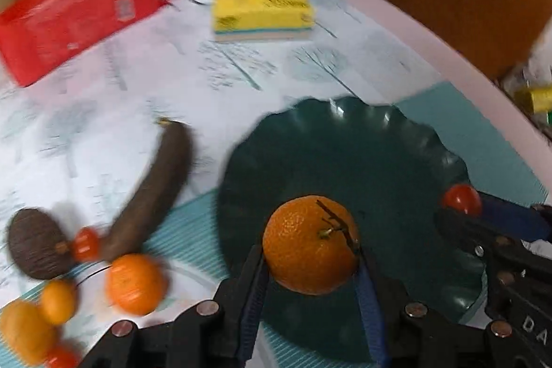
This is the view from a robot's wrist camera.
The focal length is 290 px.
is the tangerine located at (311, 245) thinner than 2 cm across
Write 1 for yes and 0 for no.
0

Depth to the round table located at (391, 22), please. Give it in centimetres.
45.1 cm

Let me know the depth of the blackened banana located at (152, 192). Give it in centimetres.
19.7 cm

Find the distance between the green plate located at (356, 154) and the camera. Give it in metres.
0.274 m

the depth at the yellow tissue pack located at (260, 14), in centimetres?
32.4 cm

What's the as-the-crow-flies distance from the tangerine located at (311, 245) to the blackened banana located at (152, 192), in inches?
6.1 in

